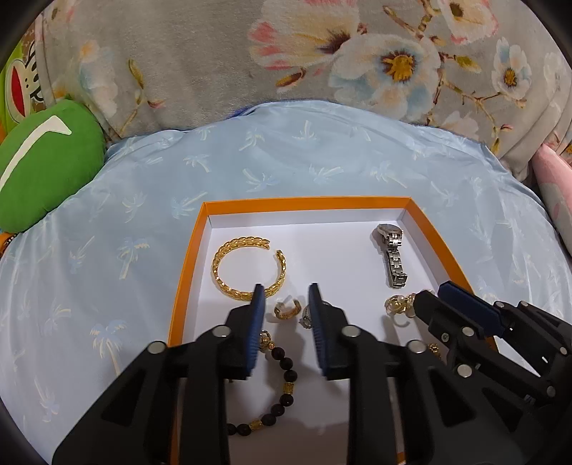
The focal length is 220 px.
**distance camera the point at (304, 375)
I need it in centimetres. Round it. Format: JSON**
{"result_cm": 11}

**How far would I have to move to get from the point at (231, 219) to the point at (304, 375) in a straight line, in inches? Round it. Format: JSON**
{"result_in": 6}

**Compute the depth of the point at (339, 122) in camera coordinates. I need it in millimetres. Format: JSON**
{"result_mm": 317}

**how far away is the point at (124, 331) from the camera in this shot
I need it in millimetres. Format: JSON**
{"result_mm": 122}

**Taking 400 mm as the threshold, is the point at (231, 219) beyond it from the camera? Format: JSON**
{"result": false}

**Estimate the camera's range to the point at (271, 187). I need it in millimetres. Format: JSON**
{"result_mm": 257}

